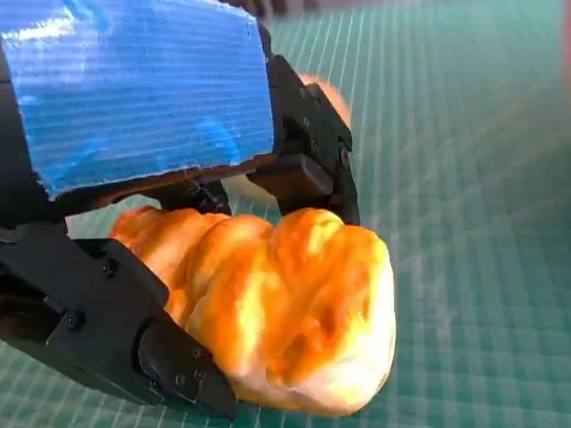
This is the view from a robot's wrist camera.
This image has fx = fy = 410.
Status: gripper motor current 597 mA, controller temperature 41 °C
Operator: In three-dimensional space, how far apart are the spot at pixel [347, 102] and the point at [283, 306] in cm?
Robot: roughly 20.3 cm
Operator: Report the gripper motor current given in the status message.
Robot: 597 mA
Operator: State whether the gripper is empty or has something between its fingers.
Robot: It has something between its fingers
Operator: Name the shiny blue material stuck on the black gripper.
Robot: Blue tape
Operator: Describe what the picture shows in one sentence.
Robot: A black robotic gripper with blue tape on it is around a golden-brown, lumpy bread-like item above a green surface with a grid of lines.
